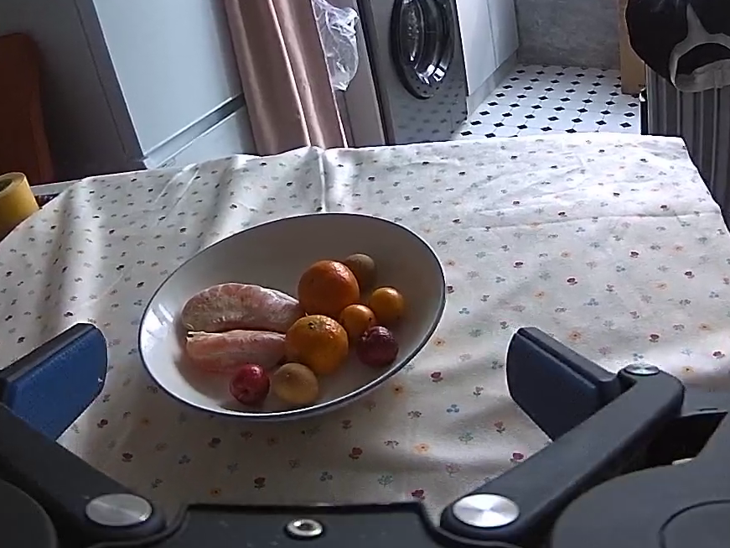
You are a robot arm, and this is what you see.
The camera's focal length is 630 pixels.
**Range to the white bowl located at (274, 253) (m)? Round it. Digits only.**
0.48

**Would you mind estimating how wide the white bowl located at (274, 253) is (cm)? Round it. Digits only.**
20

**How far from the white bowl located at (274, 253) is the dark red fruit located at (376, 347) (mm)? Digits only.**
140

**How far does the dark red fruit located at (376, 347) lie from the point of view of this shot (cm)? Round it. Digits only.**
37

